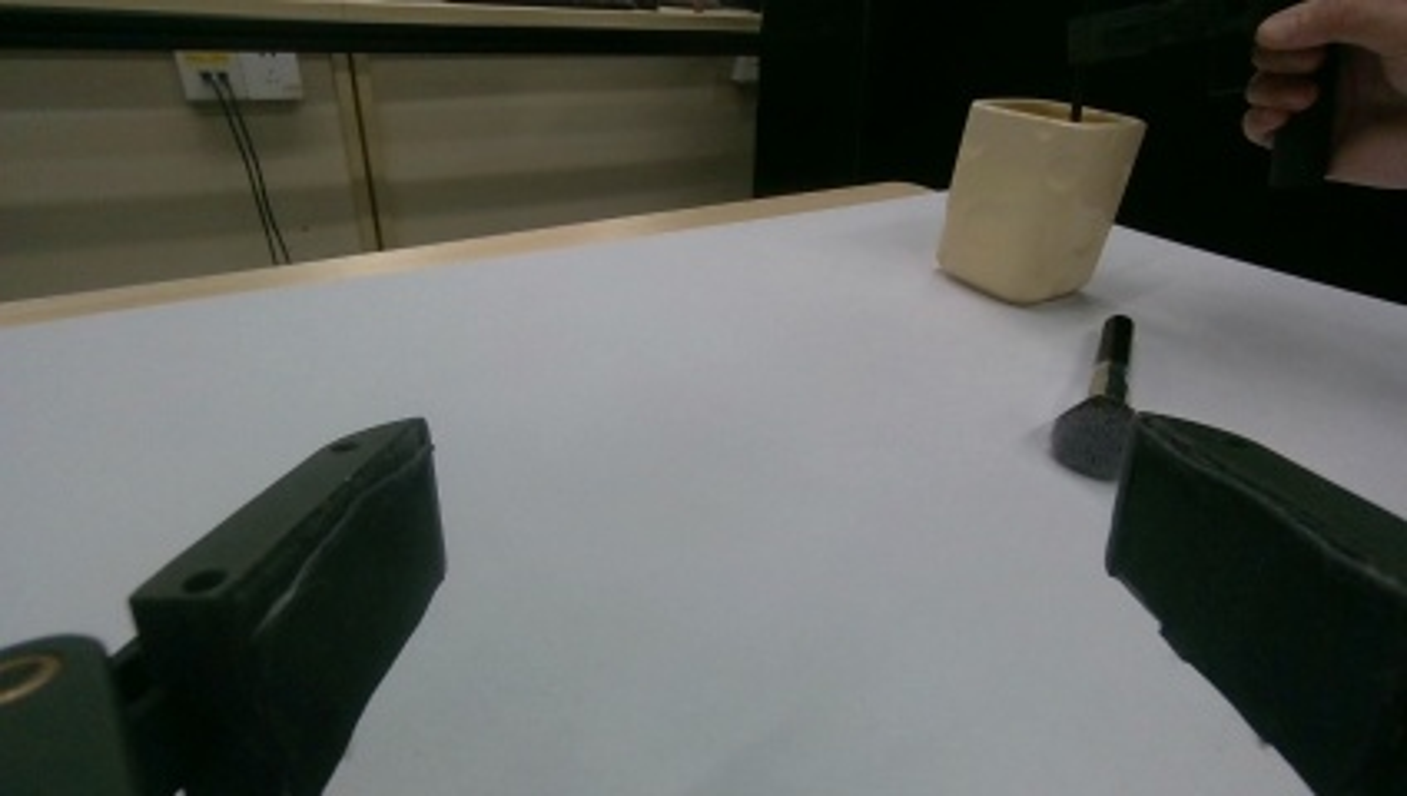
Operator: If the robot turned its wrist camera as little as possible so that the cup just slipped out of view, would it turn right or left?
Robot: left
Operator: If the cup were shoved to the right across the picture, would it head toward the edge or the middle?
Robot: the edge
